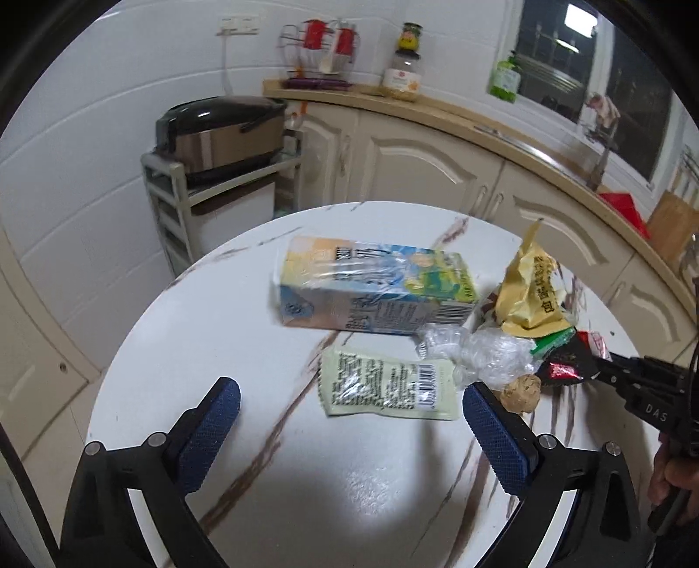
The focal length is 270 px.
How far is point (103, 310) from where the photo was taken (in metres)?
0.69

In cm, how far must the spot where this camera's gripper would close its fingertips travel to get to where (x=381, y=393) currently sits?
3.6

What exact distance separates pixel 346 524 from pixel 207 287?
18.4 cm

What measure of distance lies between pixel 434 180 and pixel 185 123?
2.039 ft

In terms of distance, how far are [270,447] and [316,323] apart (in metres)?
0.08

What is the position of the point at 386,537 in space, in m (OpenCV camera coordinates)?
(0.018, 0.108, 0.101)

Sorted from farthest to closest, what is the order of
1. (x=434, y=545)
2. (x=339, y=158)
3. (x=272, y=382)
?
(x=339, y=158) → (x=272, y=382) → (x=434, y=545)

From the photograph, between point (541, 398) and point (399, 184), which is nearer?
point (541, 398)

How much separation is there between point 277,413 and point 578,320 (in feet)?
1.00

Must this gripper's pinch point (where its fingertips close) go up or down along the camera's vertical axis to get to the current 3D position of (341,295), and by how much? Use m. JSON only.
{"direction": "up", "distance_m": 0.042}

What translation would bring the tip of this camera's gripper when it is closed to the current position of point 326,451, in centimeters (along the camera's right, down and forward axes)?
(-1.1, 3.7, 0.0)

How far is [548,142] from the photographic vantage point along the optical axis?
2.521ft

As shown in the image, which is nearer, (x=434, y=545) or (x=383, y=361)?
(x=434, y=545)

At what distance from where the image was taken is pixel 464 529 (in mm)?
104

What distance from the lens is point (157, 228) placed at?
676 mm

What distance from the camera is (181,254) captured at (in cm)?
67.1

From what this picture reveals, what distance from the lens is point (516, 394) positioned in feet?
0.52

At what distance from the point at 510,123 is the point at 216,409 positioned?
1.27 meters

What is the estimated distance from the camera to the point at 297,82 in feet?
2.45

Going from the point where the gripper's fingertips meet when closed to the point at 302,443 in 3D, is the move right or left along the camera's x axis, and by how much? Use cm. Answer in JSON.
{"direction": "left", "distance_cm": 2.3}

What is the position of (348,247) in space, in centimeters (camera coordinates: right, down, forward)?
(0.0, -4.1, 19.0)

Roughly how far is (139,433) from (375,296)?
6.31 inches

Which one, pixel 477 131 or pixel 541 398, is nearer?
pixel 541 398

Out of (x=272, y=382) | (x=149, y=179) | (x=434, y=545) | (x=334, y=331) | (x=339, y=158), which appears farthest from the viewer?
(x=339, y=158)

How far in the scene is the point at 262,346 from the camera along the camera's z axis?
170 millimetres

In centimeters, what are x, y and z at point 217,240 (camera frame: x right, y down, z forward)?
(-35.8, -18.7, 70.7)

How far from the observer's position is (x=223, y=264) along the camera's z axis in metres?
0.22
